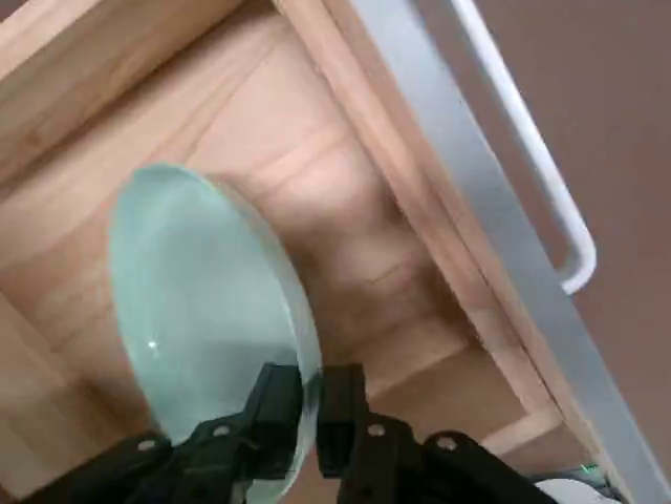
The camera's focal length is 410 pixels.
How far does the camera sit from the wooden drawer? Roughly 25.2 centimetres from the viewpoint.
